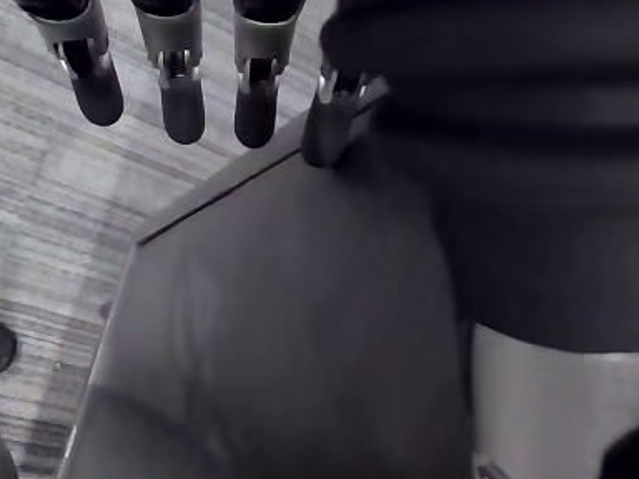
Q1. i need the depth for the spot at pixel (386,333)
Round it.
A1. about 11 cm

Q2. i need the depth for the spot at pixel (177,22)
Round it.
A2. about 12 cm

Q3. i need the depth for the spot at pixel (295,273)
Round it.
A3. about 15 cm

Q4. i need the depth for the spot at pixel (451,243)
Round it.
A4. about 8 cm

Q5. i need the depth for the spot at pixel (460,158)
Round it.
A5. about 6 cm

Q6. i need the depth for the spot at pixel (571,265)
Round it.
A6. about 6 cm

